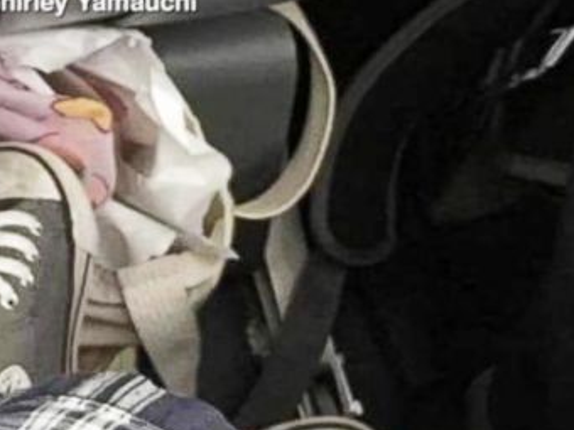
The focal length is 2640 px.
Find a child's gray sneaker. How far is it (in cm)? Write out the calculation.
Position in the image: (2, 263)
Edges: (2, 144), (2, 392)
Size in pixels = 392 - 144 = 248 px
Real size ≈ 14.9 cm
Distance = focal length · real size / size in pixels = 2640 · 14.9 / 248 = 158.6 cm
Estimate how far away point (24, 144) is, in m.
1.588
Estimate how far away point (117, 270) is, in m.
1.696
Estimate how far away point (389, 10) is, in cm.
179.5
